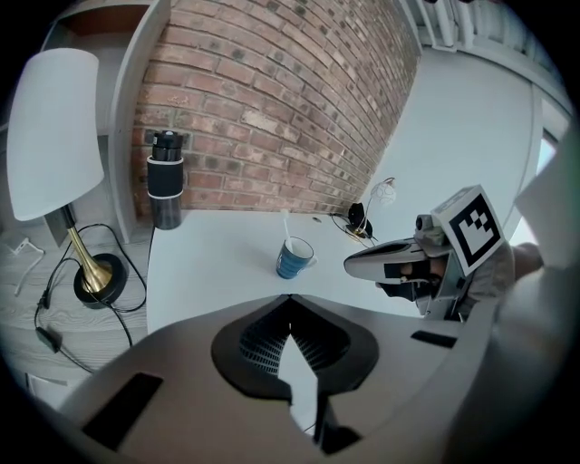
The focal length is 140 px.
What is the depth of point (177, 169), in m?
0.251
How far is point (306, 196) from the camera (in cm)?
72.6
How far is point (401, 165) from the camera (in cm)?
84.2
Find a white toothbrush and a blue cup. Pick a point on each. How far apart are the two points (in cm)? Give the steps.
White toothbrush: at (288, 242), depth ~ 32.2 cm
Blue cup: at (293, 261), depth ~ 30.3 cm
Offset in the image plane ~ 4.3 cm
Depth offset = 32.2 - 30.3 = 1.9 cm
Distance = sqrt(offset in the image plane**2 + depth offset**2) = sqrt(4.3**2 + 1.9**2) = 4.7 cm
